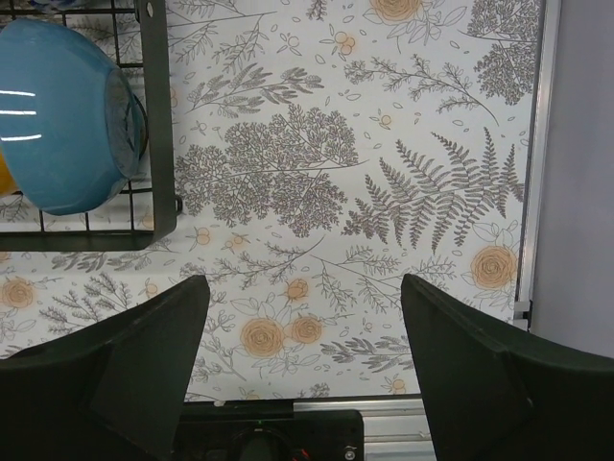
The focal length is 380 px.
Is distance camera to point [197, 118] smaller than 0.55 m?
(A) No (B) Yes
B

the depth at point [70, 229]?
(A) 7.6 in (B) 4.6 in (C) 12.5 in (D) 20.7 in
C

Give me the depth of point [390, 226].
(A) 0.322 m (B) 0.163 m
A

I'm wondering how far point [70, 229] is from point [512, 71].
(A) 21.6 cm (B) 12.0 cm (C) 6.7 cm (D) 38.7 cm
D

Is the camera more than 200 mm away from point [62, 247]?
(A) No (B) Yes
B

